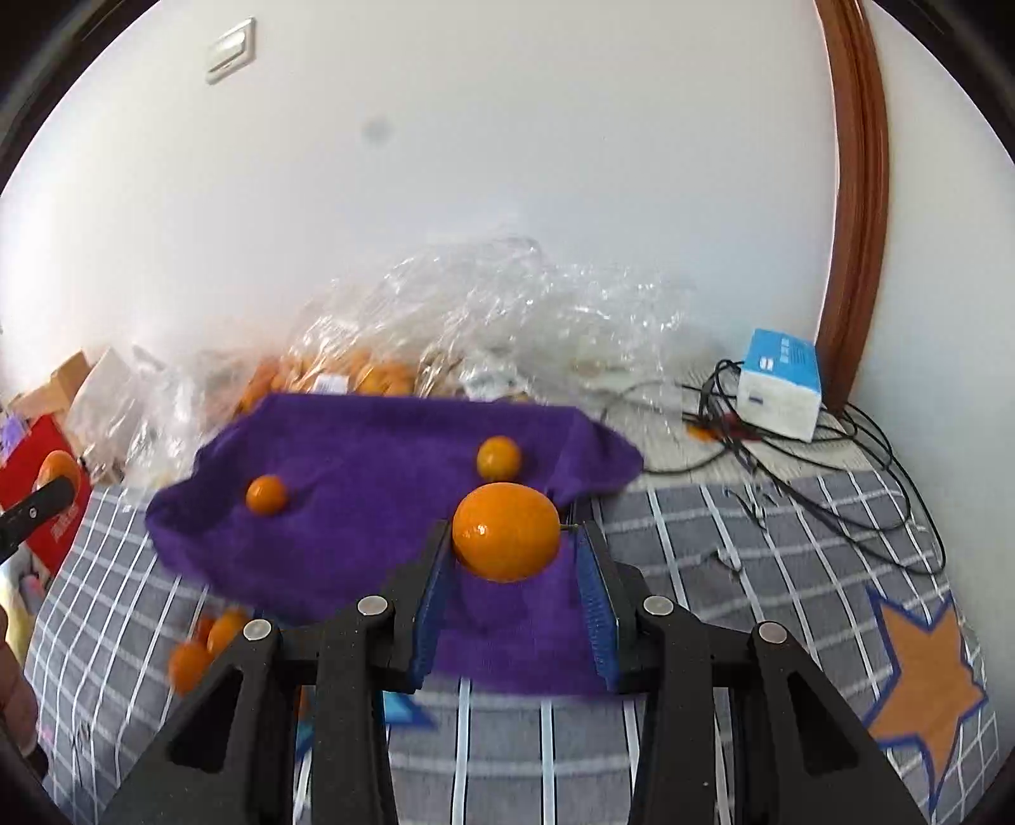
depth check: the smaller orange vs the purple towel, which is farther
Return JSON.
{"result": "purple towel"}
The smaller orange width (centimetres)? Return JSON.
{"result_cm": 3.1}
